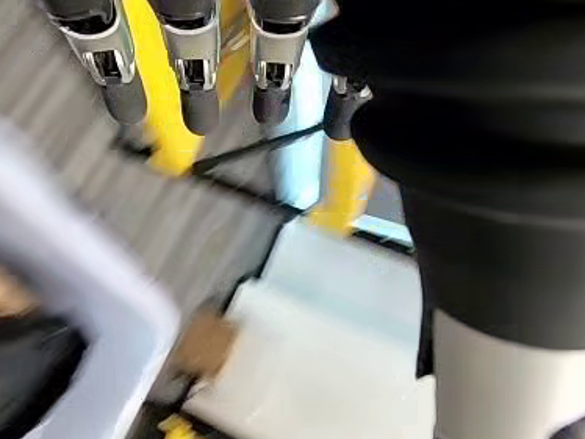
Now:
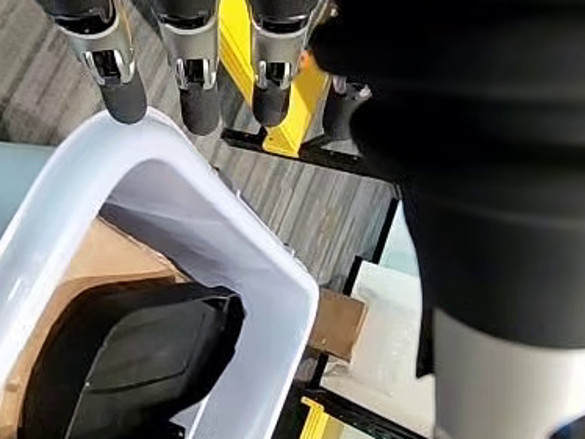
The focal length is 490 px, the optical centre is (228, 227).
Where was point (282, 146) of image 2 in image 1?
[168, 165]
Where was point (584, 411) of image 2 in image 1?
on the gripper
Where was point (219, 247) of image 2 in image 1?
[57, 276]
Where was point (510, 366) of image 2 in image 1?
on the gripper
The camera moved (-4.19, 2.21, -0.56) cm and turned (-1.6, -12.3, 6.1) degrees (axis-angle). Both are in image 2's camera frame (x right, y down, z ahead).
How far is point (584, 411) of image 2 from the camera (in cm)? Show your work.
Same point in image 1: it moves with the camera, so can't triangulate
Estimated depth ~ 6.4 cm
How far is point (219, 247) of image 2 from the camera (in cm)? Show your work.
Same point in image 1: (57, 276)
Lens distortion: small
With the camera's turn undone = (57, 276) rotated by (1.6, 12.3, -6.1) degrees = (174, 272)
Shift in x = 174 - 219 = -45 px
Pixels from centre = 174 - 228 = -54 px
Depth = (focal length * move right - pixels from centre * move ahead) / shift = (490 * (-4.19) - (-54) * (-0.56)) / (-45) = (-2053.1 - 30.24) / (-45) = -2083.34 / (-45) = 46.3 cm
